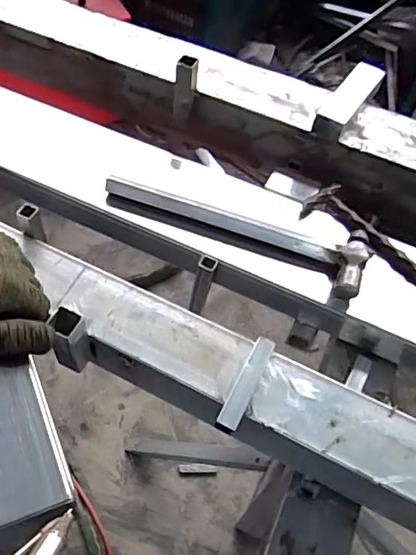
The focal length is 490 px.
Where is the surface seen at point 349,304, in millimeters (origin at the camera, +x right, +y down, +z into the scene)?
(166, 36, 620)

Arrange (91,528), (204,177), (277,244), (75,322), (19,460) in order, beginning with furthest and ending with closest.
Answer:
(91,528) → (204,177) → (277,244) → (75,322) → (19,460)

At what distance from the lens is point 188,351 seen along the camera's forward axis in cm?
51.8

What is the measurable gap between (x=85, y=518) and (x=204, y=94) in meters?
0.873

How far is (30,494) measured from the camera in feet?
1.144

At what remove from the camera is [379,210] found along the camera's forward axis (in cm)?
77.0

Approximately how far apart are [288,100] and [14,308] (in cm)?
53.5

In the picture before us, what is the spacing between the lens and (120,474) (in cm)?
111.8

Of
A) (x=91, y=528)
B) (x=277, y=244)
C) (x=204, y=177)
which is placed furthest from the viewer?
(x=91, y=528)

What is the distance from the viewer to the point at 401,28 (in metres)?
1.895

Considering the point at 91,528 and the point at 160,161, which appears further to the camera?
the point at 91,528

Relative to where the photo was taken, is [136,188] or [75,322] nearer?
[75,322]

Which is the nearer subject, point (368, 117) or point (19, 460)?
point (19, 460)

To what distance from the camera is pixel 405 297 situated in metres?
0.635

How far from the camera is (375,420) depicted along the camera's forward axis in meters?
0.495

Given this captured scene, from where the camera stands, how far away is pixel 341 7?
6.540 feet

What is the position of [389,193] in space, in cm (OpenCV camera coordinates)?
(24.6, -11.1, 73.8)

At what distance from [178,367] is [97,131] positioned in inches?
16.63

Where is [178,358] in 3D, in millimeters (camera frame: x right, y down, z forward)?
(-32, 86, 512)

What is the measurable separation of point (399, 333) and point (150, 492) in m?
0.762

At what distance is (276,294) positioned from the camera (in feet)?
2.084

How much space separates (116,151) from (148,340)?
0.353 metres

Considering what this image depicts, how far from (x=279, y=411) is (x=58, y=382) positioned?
862 mm
